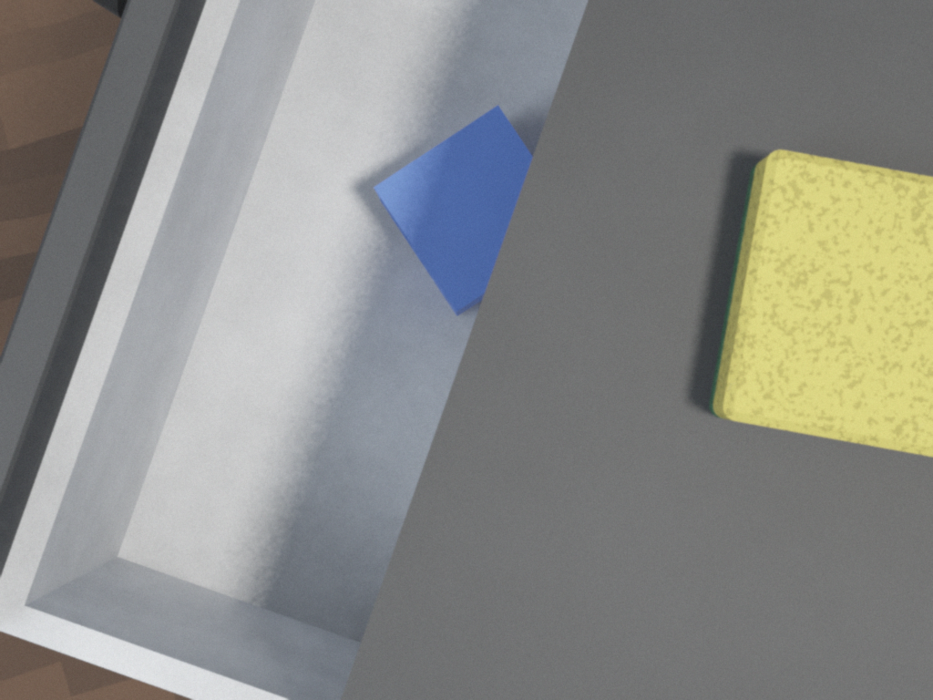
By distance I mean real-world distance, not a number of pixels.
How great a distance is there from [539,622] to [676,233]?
0.311ft

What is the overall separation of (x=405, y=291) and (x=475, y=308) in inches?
0.91

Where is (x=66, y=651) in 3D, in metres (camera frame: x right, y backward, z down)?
(-0.102, -0.451, 0.077)

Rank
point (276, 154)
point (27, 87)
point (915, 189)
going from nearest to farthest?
point (915, 189)
point (276, 154)
point (27, 87)

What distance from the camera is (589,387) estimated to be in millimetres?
408

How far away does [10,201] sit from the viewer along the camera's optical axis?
151.6cm

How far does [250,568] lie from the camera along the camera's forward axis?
22.51 inches

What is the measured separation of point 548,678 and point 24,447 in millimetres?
137

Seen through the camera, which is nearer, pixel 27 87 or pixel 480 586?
pixel 480 586

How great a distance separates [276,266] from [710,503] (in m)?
0.212

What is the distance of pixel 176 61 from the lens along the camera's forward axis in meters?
0.443

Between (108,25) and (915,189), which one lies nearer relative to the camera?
(915,189)

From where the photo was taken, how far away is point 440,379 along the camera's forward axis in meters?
0.573

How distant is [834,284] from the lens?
1.257 ft

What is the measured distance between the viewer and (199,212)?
1.648 ft

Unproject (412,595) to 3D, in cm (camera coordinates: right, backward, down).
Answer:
(-1.2, -40.8, 5.6)

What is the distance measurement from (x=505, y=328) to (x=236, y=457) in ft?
0.617

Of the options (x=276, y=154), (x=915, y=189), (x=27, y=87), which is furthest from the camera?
(x=27, y=87)

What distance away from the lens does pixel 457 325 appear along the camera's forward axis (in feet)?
1.880

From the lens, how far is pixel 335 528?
1.877 feet

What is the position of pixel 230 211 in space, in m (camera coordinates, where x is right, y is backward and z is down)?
(-0.074, -0.553, -0.043)

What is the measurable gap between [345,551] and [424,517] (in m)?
0.169

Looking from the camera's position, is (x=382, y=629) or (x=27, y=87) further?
(x=27, y=87)
